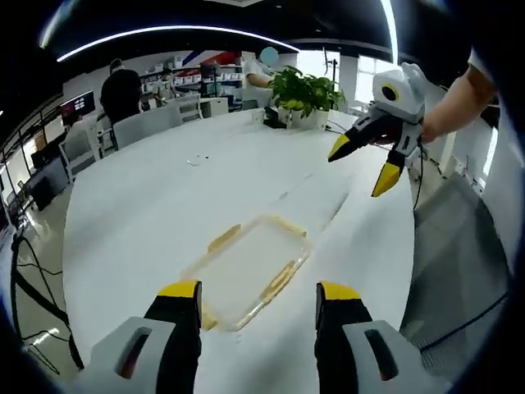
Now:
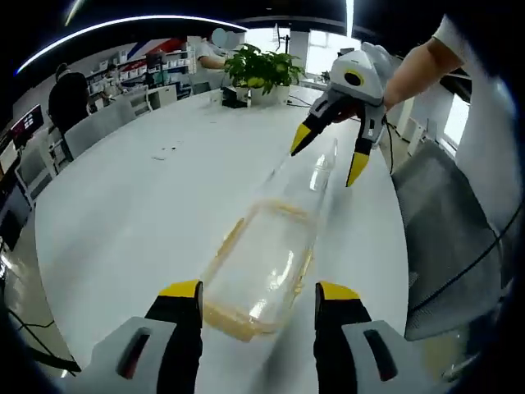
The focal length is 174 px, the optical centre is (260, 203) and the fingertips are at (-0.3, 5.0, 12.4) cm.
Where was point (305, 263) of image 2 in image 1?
[284, 278]
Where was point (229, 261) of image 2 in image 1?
[218, 259]
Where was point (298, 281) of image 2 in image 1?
[270, 291]
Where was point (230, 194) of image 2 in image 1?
[242, 204]
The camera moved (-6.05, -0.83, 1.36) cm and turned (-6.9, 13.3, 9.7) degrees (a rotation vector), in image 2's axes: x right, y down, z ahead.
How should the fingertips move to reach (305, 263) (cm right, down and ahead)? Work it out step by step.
In image 1: (284, 278)
Lens distortion: small
Corrected for the turn = (284, 278) rotated by (6.9, -13.3, -9.7) degrees = (253, 252)
Shift in x = 253 - 305 = -52 px
Pixels from centre = 253 - 260 = -7 px
Depth = (focal length × move right - pixels from centre × move ahead) / shift = (174 × (-6.05) - (-7) × 1.36) / (-52) = (-1052.7 - (-9.52)) / (-52) = -1043.18 / (-52) = 20.1 cm
Right of the camera ≈ 5.6 cm
Down from the camera ≈ 7.5 cm
From the fingertips = (right, down, depth) - fingertips = (5.6, 7.5, 20.1) - (-0.3, 5.0, 12.4) = (5.9, 2.5, 7.7) cm
Is that point where the fingertips would close? no
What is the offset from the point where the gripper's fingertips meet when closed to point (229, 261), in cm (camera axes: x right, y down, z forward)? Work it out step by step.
In image 1: (218, 259)
Lens distortion: small
Corrected for the turn = (218, 259) rotated by (6.9, -13.3, -9.7) degrees = (184, 250)
Shift in x = 184 - 229 = -45 px
Pixels from centre = 184 - 260 = -76 px
Depth = (focal length × move right - pixels from centre × move ahead) / shift = (174 × (-6.05) - (-76) × 1.36) / (-45) = (-1052.7 - (-103.36)) / (-45) = -949.34 / (-45) = 21.1 cm
Right of the camera ≈ -3.9 cm
Down from the camera ≈ 7.4 cm
From the fingertips = (right, down, depth) - fingertips = (-3.9, 7.4, 21.1) - (-0.3, 5.0, 12.4) = (-3.6, 2.4, 8.7) cm
Is that point where the fingertips would close? no
